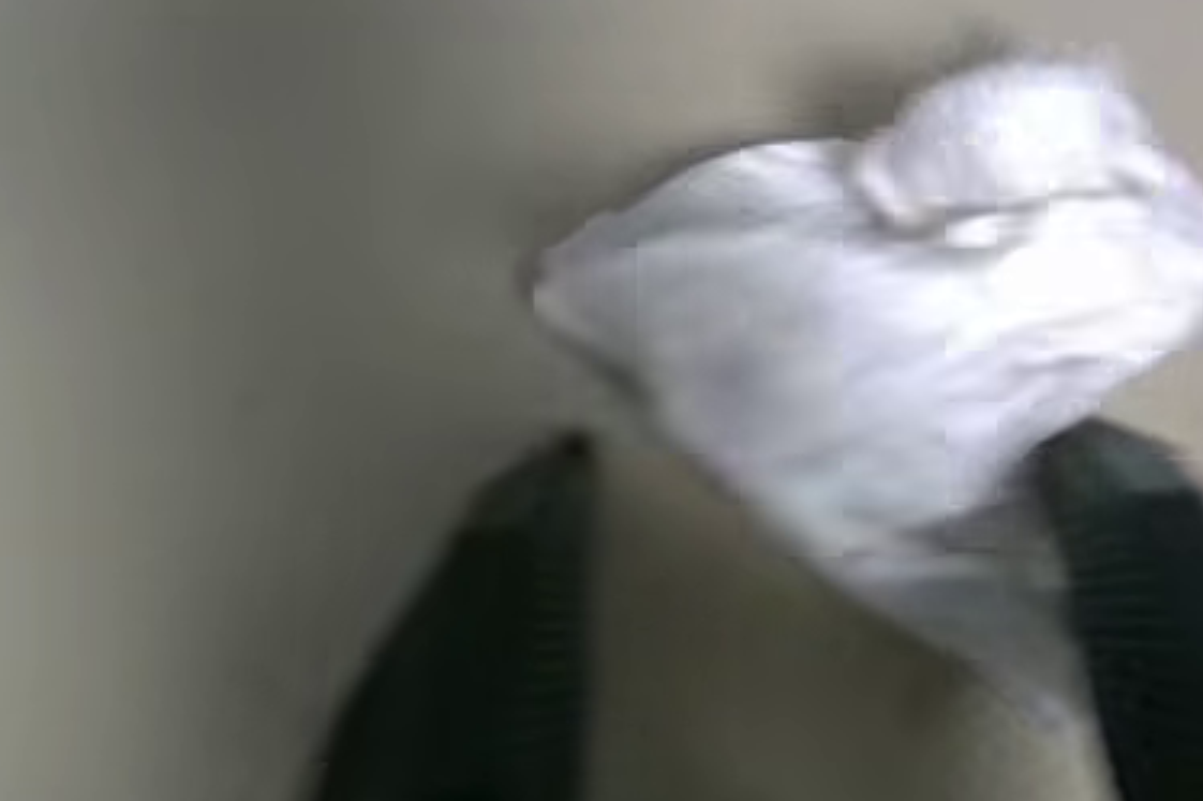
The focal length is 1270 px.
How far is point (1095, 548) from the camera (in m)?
0.101
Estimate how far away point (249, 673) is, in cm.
12.3
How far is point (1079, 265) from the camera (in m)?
0.110
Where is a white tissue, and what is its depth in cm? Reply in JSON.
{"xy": [857, 323], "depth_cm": 10.7}
